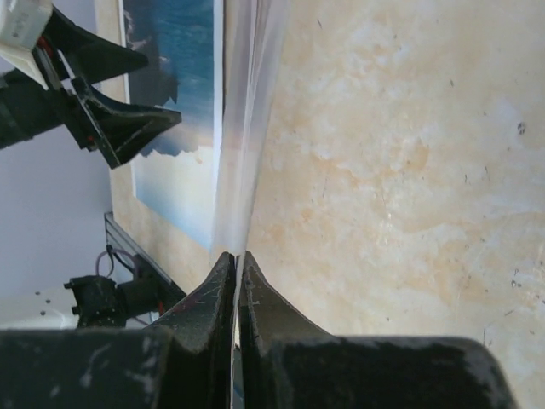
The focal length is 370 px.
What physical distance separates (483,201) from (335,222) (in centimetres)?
11.1

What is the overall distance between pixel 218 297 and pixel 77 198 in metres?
0.829

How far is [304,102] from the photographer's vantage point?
30.4 cm

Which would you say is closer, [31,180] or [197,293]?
[197,293]

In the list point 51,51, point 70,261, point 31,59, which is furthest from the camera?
point 70,261

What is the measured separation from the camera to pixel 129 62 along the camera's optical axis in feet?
1.279

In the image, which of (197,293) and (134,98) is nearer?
(197,293)

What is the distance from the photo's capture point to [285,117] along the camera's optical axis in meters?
0.324

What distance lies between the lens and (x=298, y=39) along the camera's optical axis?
297 mm

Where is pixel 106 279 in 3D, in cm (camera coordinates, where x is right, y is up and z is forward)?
(-27.3, -12.2, 58.4)

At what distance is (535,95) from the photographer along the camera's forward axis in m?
0.187

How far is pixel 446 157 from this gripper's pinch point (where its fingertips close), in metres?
0.148

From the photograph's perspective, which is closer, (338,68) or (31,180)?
(338,68)

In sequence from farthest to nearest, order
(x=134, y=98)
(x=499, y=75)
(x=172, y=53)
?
(x=134, y=98) → (x=172, y=53) → (x=499, y=75)

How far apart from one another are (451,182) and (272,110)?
170 millimetres

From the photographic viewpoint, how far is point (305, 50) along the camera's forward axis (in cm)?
29.4

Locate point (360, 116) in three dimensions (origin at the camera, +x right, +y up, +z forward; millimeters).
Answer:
(62, 62, 265)

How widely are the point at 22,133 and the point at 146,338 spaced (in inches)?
13.77

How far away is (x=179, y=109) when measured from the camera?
0.466 metres

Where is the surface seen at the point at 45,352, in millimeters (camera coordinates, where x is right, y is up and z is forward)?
(-20, -13, 31)

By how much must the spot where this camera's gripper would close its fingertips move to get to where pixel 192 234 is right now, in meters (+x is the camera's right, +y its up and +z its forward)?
(-0.096, -0.020, 0.350)

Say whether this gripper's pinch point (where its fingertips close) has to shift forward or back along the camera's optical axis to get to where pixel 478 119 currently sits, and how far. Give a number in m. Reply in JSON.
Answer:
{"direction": "forward", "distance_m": 0.060}

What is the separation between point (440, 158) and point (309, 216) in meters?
0.123

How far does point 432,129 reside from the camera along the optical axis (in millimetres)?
228

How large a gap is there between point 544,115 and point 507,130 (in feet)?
0.055

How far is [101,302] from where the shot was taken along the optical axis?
550mm

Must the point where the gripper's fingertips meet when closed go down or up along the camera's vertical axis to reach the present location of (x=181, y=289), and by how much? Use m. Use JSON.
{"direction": "down", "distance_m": 0.112}
